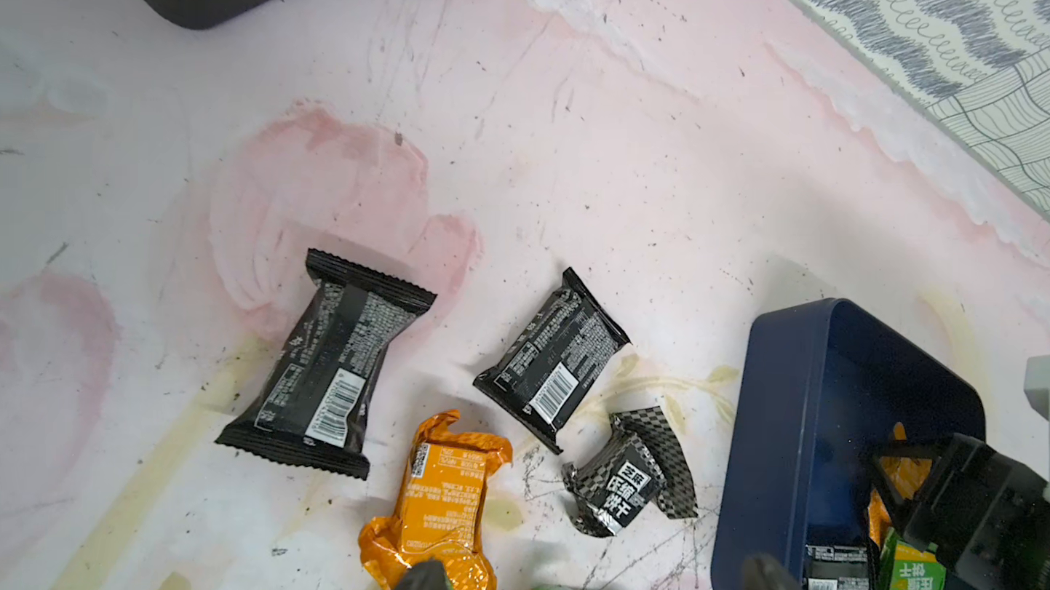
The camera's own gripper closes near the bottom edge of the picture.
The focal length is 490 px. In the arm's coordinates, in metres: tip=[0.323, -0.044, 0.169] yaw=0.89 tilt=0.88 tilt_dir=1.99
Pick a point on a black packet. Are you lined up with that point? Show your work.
Black packet: at (300, 425)
Where the gripper would land if it went straight down: (441, 519)
Offset right in the image ≈ -0.058 m
Offset up in the image ≈ 0.034 m
Image right, in the arm's axes = (cos(yaw), sin(yaw)) = (cos(0.89), sin(0.89)) = (0.629, 0.777)
Image up, in the arm's axes = (-sin(yaw), cos(yaw)) = (-0.777, 0.629)
Move = offset right * image right + offset up * image up = -0.058 * (0.629, 0.777) + 0.034 * (-0.777, 0.629) = (-0.063, -0.024) m
Target = tip + move = (0.323, -0.044) + (-0.063, -0.024) = (0.260, -0.068) m
Length of the move = sqrt((-0.063)^2 + (-0.024)^2) = 0.067 m
Lined up (within 0.02 m)? 0.067 >= 0.02, so no
